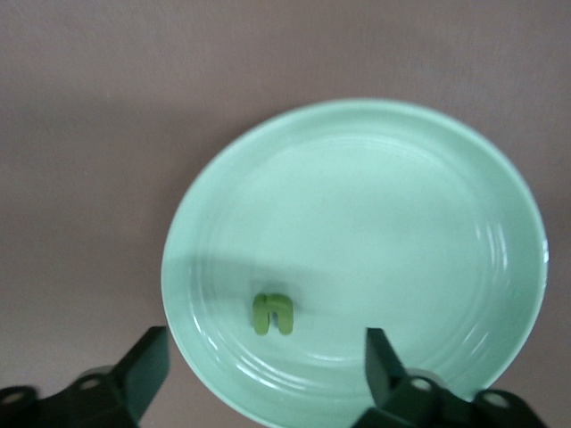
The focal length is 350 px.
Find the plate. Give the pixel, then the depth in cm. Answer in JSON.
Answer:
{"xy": [274, 313], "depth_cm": 21.0}

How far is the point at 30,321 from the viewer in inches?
8.67

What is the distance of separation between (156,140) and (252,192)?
58 mm

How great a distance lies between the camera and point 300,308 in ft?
0.689

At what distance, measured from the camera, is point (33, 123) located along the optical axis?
18.2cm

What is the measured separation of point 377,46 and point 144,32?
0.114 meters

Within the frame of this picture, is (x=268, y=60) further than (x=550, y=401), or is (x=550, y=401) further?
(x=550, y=401)

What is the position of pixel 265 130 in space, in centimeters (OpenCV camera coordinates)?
(-1.0, -3.9, 15.3)

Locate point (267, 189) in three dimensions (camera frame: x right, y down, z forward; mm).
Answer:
(-11, -15, 184)

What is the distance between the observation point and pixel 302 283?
20.4 cm

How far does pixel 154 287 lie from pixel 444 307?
0.176 m

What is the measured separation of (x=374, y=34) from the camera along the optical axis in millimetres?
166

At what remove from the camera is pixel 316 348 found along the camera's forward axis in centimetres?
21.9

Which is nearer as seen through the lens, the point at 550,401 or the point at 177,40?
the point at 177,40

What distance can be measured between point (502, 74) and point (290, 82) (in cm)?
10.6

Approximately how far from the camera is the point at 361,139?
0.173 m

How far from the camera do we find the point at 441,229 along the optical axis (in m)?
0.191

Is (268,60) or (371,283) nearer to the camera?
(268,60)
